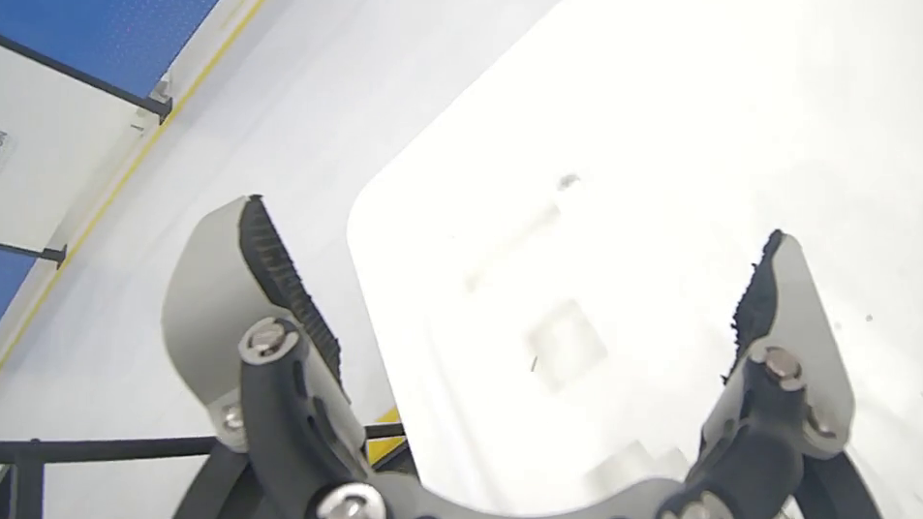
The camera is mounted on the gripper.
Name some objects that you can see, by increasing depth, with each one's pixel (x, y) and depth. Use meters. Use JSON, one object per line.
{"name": "silver metal part", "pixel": [269, 339], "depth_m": 0.085}
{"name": "silver metal part", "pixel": [801, 327], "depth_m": 0.095}

